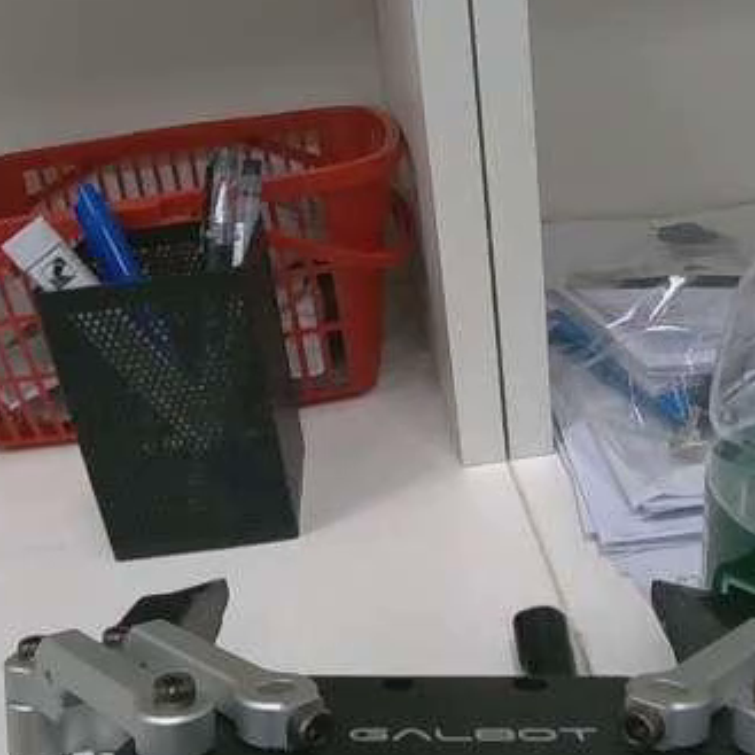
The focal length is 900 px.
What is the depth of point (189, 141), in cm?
52.5
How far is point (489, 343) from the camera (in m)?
0.35
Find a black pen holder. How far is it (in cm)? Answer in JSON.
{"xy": [170, 361], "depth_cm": 30.7}
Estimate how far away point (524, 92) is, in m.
0.31
